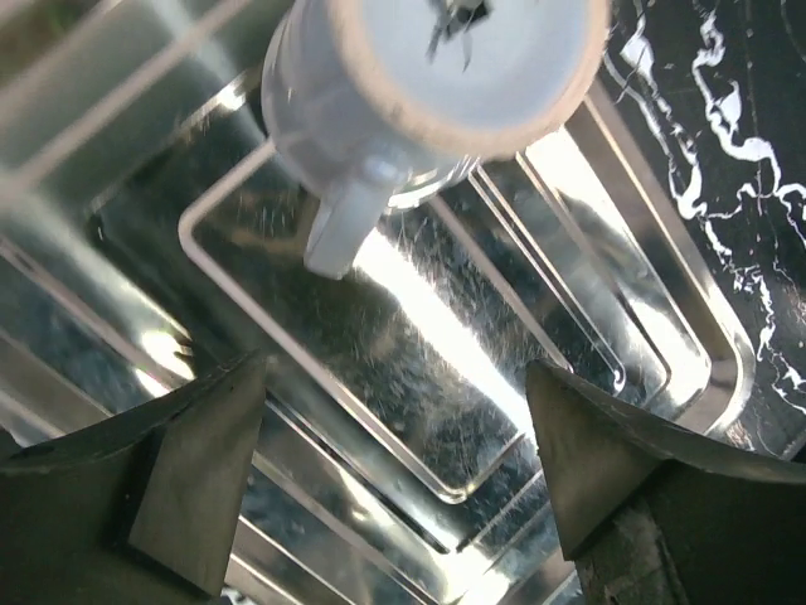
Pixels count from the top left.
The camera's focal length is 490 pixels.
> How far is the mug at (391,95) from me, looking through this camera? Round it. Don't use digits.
Ten centimetres.
